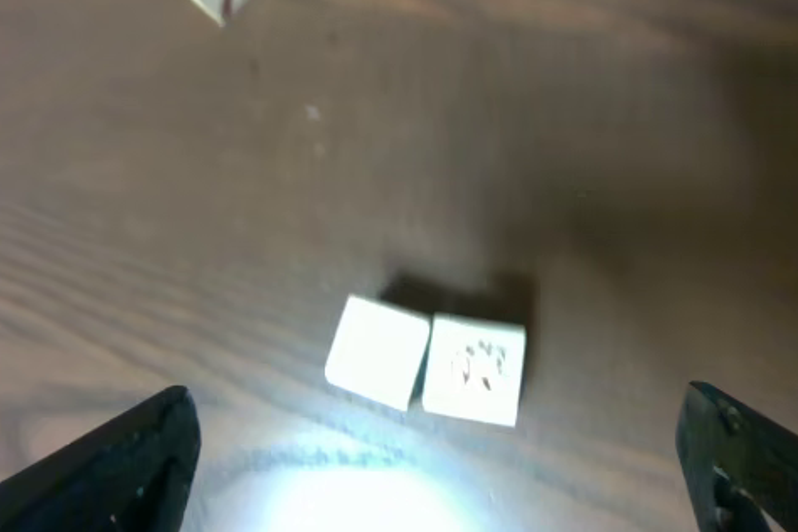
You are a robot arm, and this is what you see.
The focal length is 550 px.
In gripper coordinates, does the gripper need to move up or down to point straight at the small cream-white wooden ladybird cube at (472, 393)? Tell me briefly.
Shift down.

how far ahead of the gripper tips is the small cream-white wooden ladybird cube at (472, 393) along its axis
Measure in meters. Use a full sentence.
The remaining forward travel before the fingers are even with the small cream-white wooden ladybird cube at (472, 393) is 0.069 m.

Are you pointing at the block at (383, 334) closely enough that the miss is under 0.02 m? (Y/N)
N

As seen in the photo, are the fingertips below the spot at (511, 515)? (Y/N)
N.

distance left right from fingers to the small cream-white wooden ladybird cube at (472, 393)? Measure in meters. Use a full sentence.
To be in line with the small cream-white wooden ladybird cube at (472, 393), the fingertips should slide 0.014 m right.

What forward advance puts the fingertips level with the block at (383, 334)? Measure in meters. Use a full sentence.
The forward offset of the block at (383, 334) from the gripper's fingertips along the approach axis is 0.083 m.

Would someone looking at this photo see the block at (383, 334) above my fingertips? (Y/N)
Y.

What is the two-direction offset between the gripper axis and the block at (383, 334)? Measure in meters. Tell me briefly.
The gripper should go 0.015 m left and 0.037 m down.

